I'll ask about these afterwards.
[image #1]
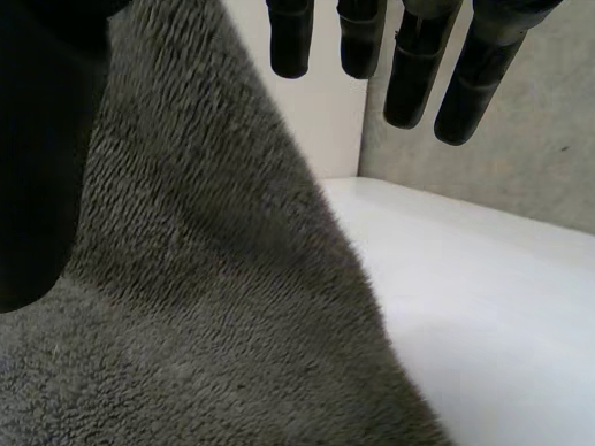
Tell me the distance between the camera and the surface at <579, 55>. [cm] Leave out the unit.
57.7

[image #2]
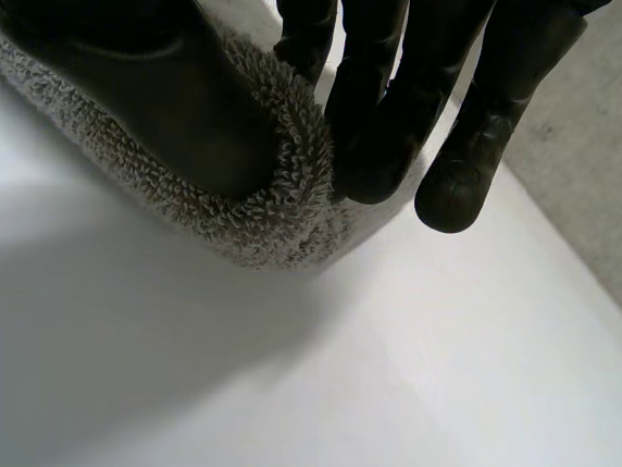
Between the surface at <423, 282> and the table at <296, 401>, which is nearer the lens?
table at <296, 401>

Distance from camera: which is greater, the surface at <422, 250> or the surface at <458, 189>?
surface at <422, 250>

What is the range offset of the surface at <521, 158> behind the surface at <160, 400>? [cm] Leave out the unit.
51.8

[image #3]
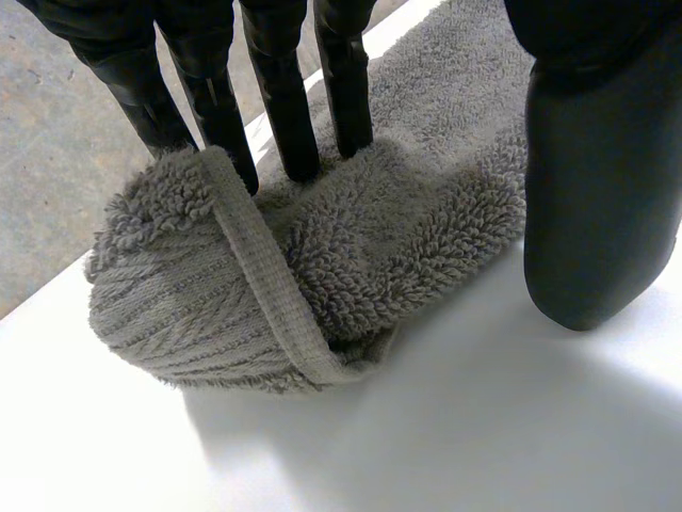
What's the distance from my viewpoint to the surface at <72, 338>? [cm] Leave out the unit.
27.9

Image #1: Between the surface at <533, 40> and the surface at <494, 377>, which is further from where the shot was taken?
surface at <533, 40>

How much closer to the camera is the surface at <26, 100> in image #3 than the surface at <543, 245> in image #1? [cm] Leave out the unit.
8.3

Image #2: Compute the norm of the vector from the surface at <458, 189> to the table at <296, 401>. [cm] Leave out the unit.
9.0

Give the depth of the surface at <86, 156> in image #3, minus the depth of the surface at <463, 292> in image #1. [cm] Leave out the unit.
10.7

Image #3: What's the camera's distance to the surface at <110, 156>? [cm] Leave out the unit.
48.2

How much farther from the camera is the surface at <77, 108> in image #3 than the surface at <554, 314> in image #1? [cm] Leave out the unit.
11.8

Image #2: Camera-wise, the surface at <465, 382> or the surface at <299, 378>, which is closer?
surface at <299, 378>

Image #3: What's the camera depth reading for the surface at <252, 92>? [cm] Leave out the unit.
53.7

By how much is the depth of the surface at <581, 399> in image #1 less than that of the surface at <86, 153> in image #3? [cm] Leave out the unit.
23.2

